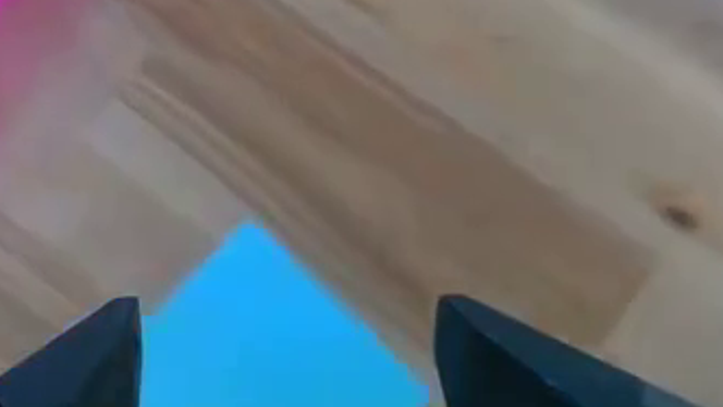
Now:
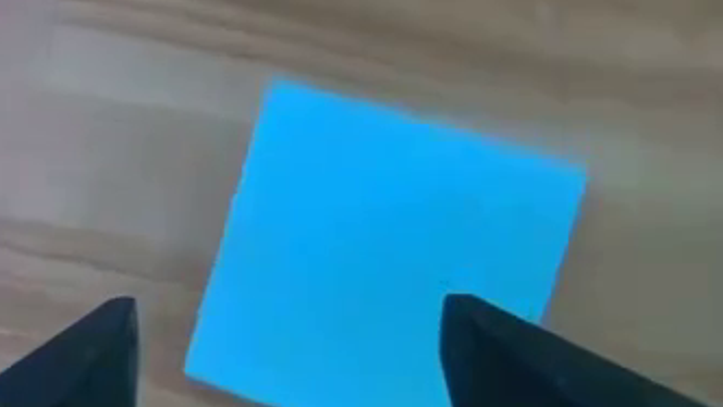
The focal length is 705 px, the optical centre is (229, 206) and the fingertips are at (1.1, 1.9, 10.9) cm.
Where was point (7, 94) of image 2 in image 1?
[53, 129]
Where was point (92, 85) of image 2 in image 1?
[117, 155]
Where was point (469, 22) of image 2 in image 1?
[399, 247]
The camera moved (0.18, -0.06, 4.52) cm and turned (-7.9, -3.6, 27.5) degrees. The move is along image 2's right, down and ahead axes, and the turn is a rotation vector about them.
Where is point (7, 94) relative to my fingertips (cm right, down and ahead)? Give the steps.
In image 1: (53, 129)
Lens distortion: small
Without the rotation = (53, 129) rotated by (7.9, 3.6, -27.5) degrees = (57, 115)
Disparity in x = 57 - 7 = 50 px
Pixels from centre = 57 - 229 = -172 px
Depth = (focal length · move right - pixels from centre · move ahead) / disparity = (705 · 0.18 - (-172) · 4.52) / 50 = (126.9 - (-777.44)) / 50 = 904.34 / 50 = 18.1 cm
Right of the camera = (x - centre x) · depth / focal length = (7 - 229) · 18.1 / 705 = -5.7 cm
Down from the camera = (y - centre y) · depth / focal length = (94 - 206) · 18.1 / 705 = -2.9 cm
Offset = (right, down, depth) - fingertips = (-5.7, -2.9, 18.1) - (1.1, 1.9, 10.9) = (-6.8, -4.8, 7.2) cm
Would closing now pinch that exact spot? no
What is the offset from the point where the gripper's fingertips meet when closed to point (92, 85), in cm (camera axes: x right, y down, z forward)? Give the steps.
In image 1: (117, 155)
Lens distortion: small
Without the rotation = (117, 155) rotated by (7.9, 3.6, -27.5) degrees = (125, 108)
Disparity in x = 125 - 92 = 33 px
Pixels from centre = 125 - 229 = -104 px
Depth = (focal length · move right - pixels from centre · move ahead) / disparity = (705 · 0.18 - (-104) · 4.52) / 33 = (126.9 - (-470.08)) / 33 = 596.98 / 33 = 18.1 cm
Right of the camera = (x - centre x) · depth / focal length = (92 - 229) · 18.1 / 705 = -3.5 cm
Down from the camera = (y - centre y) · depth / focal length = (85 - 206) · 18.1 / 705 = -3.1 cm
Offset = (right, down, depth) - fingertips = (-3.5, -3.1, 18.1) - (1.1, 1.9, 10.9) = (-4.6, -5.0, 7.2) cm
Would closing now pinch that exact spot? no
